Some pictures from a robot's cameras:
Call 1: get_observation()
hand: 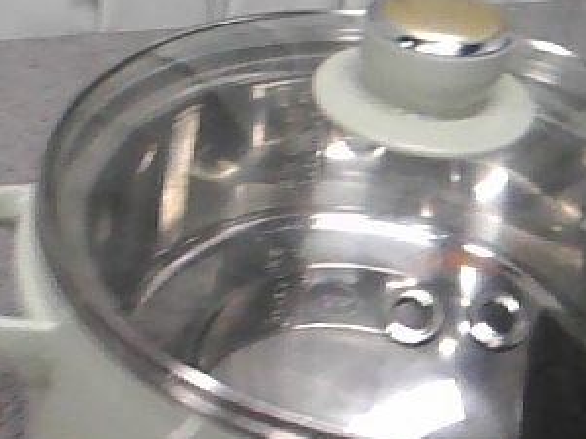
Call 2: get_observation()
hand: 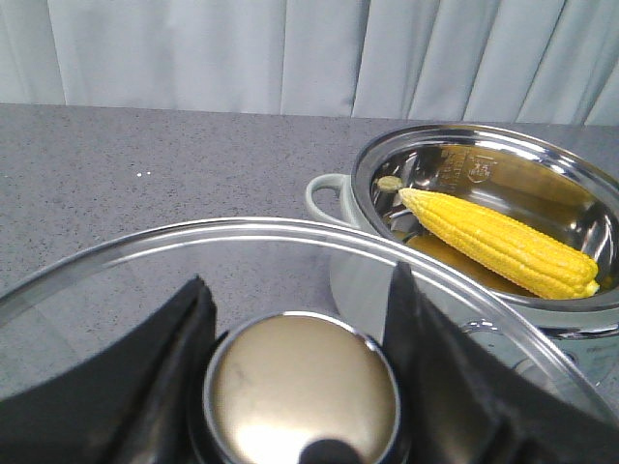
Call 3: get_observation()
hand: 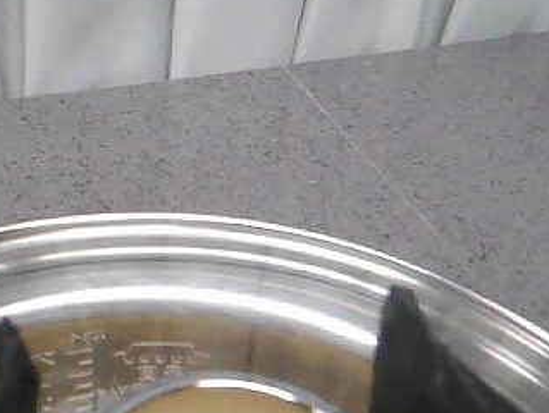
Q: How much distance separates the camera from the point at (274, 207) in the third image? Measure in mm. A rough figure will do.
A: 461
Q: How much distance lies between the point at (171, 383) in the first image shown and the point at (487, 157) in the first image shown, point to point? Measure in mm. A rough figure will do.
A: 113
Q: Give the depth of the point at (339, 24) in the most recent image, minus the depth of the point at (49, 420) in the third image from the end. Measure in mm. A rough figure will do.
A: 298
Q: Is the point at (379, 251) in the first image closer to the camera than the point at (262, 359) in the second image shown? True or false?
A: False.
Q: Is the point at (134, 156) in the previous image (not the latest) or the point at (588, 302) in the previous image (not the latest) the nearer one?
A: point at (588, 302) in the previous image (not the latest)
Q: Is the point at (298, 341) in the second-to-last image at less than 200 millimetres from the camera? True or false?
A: True.
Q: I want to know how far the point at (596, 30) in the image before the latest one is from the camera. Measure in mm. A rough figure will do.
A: 717
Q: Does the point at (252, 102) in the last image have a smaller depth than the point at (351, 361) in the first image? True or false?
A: False.
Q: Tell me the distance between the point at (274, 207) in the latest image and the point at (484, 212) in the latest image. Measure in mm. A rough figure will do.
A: 120
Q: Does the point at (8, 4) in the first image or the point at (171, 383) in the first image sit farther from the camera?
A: point at (8, 4) in the first image
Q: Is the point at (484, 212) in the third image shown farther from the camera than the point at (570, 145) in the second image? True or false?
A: False.
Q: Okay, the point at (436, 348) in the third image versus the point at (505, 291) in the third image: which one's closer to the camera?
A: point at (436, 348) in the third image
